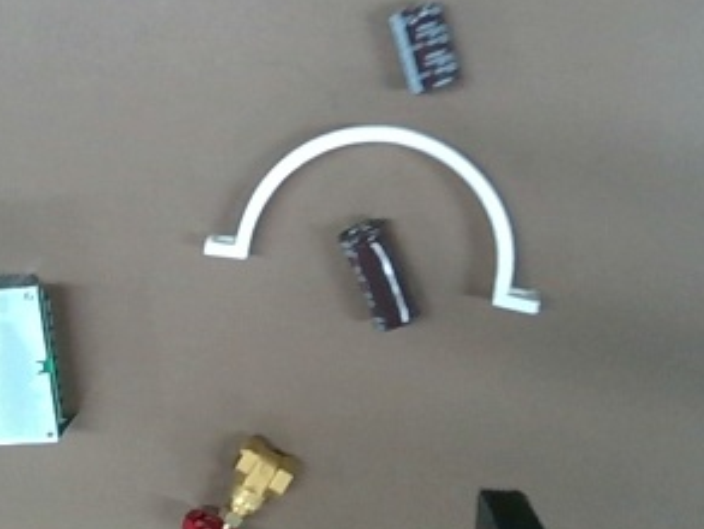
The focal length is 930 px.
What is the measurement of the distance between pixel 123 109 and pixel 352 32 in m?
0.145

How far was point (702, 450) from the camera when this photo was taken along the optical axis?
1.996 ft

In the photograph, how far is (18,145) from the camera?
0.554m

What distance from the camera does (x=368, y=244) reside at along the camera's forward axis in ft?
1.800

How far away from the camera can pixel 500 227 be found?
550 millimetres

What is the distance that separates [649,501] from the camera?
0.617 metres

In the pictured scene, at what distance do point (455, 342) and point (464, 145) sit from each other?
0.402 feet

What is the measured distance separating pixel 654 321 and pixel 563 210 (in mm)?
89

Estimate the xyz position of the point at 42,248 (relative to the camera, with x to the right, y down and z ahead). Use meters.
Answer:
(-0.195, -0.010, 0.571)

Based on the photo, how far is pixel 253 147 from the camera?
557 mm

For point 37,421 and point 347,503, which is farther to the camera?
point 347,503

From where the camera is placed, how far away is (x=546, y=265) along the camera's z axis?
0.578 m

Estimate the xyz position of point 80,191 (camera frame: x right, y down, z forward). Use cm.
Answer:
(-16.8, -4.5, 56.2)

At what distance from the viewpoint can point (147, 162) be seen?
558 mm

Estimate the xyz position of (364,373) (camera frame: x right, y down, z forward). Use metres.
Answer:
(0.006, 0.067, 0.594)

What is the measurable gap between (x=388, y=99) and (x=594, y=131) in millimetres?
122

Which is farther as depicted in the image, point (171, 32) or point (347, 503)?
point (347, 503)

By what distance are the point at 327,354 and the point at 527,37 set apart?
0.742 feet

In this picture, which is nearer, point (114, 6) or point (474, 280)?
point (114, 6)

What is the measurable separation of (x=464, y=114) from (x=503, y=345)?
0.145m

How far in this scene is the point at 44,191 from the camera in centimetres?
56.2
